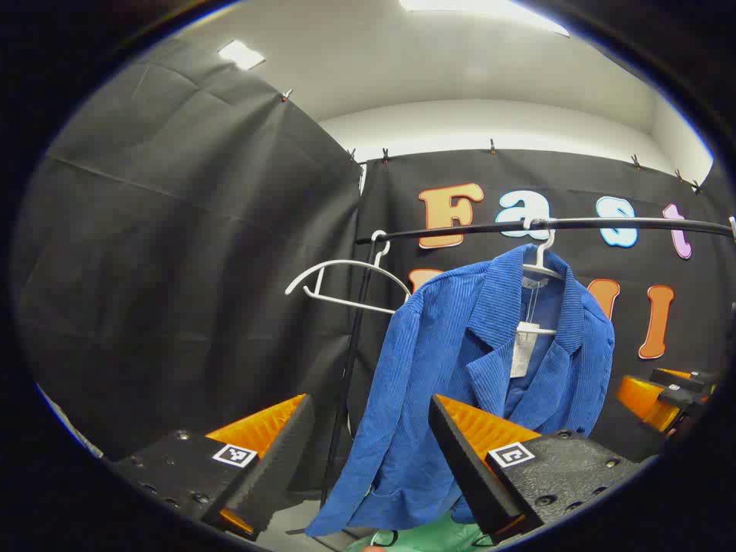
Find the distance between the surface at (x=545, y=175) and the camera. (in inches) approx. 31.1 inches
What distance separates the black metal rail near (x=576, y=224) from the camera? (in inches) approx. 10.9 inches
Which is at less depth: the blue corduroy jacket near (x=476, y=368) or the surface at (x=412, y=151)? the blue corduroy jacket near (x=476, y=368)
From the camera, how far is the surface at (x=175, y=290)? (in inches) approx. 18.5 inches
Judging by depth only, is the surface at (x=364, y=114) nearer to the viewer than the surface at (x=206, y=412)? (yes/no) no
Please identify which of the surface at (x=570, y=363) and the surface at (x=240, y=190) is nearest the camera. the surface at (x=570, y=363)
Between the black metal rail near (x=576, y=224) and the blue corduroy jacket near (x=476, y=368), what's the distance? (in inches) approx. 11.8 inches
